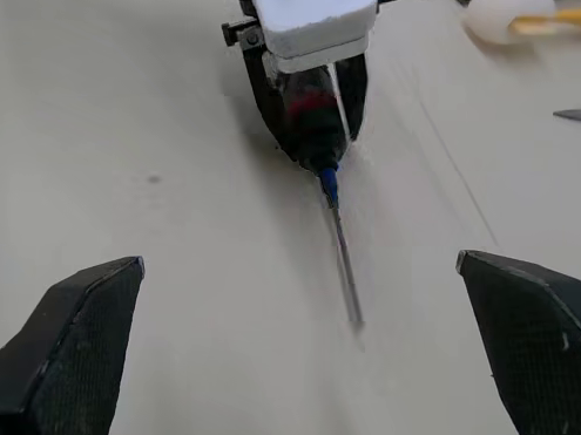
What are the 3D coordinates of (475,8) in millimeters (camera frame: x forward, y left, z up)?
(444, -171, 194)

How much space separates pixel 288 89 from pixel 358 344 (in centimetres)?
15.0

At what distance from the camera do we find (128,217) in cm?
24.4

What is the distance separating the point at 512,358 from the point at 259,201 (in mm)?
207

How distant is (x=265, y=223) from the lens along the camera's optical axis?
27.2 cm

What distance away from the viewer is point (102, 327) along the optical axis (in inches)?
2.97

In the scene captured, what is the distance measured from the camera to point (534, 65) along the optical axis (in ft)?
1.559

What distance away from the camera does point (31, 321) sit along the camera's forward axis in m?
0.065

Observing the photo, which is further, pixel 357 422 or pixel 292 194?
pixel 292 194

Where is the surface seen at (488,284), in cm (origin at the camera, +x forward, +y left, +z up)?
(9.3, -3.9, -1.3)

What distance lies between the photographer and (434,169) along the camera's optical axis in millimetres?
349

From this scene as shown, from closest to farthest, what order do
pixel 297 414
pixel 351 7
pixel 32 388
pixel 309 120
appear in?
1. pixel 32 388
2. pixel 351 7
3. pixel 297 414
4. pixel 309 120

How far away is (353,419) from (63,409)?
0.193 m

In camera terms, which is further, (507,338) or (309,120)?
(309,120)

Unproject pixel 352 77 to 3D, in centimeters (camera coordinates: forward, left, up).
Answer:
(27.5, -3.6, 8.1)

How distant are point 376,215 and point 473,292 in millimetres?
206

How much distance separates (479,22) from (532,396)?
44.4 cm

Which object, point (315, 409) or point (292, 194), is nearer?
point (315, 409)

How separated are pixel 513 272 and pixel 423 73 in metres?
0.354

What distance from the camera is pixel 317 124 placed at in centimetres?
27.3

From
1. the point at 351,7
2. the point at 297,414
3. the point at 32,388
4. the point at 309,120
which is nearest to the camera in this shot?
the point at 32,388

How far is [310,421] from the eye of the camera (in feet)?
0.724

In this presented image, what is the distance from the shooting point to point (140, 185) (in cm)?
25.6
